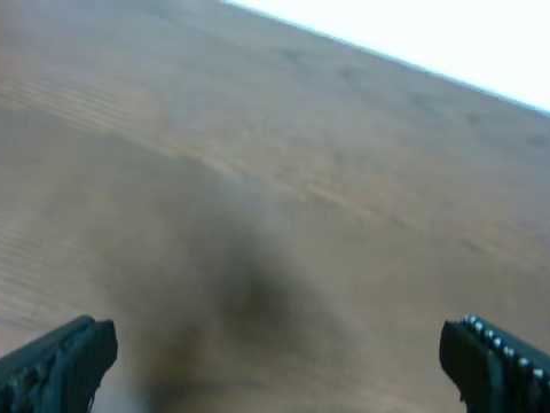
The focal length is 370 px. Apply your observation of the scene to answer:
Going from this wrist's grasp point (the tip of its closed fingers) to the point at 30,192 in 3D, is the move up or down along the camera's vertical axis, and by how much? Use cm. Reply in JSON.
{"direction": "up", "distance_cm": 4.6}

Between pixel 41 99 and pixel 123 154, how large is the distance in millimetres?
107

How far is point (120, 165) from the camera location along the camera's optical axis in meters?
0.346

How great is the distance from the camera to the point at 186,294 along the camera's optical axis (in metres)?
0.289

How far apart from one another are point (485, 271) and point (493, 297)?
0.094 feet

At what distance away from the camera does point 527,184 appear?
480mm

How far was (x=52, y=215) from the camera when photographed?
0.301 meters

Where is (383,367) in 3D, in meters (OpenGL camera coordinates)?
(0.085, -0.127, -0.290)

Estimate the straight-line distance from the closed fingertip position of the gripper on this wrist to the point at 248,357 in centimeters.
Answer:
19.3

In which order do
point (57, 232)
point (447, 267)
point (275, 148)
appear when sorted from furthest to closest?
point (275, 148) → point (447, 267) → point (57, 232)

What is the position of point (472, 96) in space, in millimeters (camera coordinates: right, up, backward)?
(314, 174, -583)

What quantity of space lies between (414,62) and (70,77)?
50.1cm

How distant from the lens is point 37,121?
13.95 inches

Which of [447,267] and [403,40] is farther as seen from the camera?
[403,40]

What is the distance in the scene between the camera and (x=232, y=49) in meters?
0.502

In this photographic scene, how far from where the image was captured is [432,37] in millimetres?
570

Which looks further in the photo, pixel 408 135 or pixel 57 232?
pixel 408 135

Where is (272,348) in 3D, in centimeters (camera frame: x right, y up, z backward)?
(-0.2, -10.6, -27.9)

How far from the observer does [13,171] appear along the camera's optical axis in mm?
316

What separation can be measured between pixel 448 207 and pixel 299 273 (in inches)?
8.15

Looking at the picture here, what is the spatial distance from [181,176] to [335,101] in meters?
0.239

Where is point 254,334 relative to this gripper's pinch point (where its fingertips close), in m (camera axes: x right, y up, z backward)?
(-0.016, -0.063, -0.188)

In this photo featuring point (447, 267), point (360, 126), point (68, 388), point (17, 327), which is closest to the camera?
point (68, 388)

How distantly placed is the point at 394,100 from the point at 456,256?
0.818ft

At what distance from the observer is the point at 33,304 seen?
25.9cm

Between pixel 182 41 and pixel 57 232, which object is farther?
pixel 182 41

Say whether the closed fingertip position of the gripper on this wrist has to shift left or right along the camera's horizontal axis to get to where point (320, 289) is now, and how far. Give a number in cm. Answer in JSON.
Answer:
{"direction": "right", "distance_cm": 3.8}
